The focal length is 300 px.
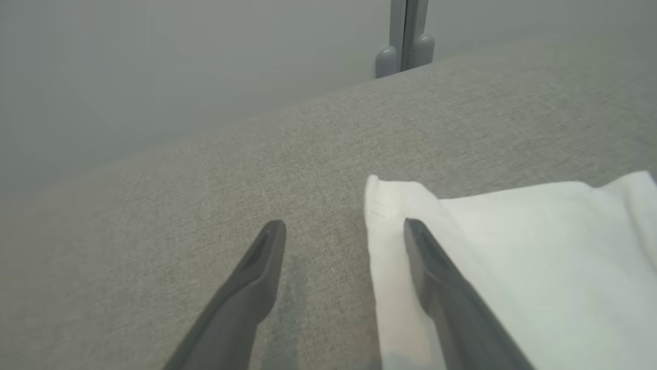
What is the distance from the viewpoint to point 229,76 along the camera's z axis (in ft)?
1.475

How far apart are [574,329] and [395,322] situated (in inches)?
2.42

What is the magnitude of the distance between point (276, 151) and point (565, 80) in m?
0.199

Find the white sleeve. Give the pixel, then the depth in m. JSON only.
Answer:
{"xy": [538, 248], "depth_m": 0.110}

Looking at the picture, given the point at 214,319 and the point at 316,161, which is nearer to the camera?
the point at 214,319

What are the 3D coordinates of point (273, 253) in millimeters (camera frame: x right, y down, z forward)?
(-17, 21, 90)

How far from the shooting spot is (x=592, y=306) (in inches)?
3.70

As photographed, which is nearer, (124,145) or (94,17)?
(94,17)

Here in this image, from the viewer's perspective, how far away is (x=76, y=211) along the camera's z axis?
0.173 m

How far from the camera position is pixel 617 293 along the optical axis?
0.311ft

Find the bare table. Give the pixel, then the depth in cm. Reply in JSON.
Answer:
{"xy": [205, 176], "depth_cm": 17.6}

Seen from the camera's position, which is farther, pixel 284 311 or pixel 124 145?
pixel 124 145

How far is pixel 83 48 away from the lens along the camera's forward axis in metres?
0.366

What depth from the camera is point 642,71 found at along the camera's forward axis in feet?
0.625

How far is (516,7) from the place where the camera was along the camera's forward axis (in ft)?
1.743

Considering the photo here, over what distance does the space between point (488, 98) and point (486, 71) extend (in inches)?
1.59

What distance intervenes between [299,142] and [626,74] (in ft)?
0.756

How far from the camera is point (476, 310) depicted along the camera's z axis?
6.4 centimetres

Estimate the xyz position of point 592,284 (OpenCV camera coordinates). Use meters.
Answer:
(0.098, 0.037, 0.098)
